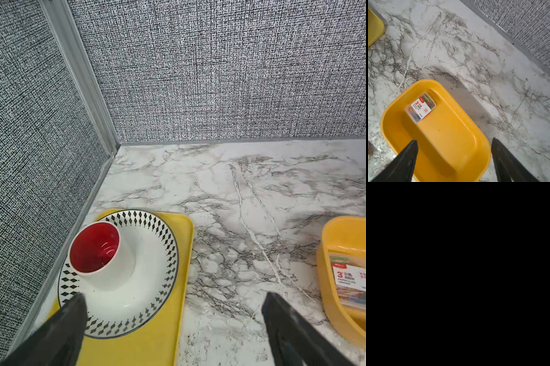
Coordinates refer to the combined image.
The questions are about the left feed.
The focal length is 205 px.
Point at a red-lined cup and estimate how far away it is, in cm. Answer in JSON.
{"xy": [94, 250], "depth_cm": 34.1}
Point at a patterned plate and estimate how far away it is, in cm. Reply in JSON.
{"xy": [144, 285], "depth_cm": 33.6}
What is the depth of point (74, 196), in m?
0.51
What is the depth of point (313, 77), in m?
0.48
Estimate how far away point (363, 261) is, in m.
0.30
